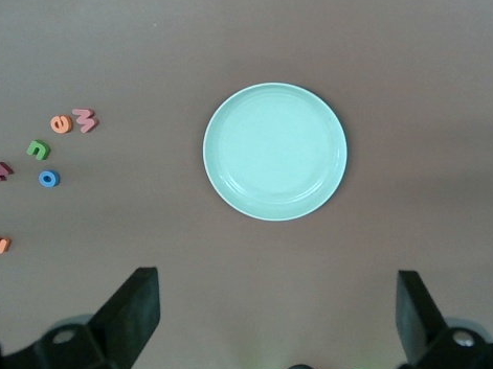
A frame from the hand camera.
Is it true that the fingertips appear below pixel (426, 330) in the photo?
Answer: No
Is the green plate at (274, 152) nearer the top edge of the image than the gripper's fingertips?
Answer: Yes
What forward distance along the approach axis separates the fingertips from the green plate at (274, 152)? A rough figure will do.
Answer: Around 0.42 m
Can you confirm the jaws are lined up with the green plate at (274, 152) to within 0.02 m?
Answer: No
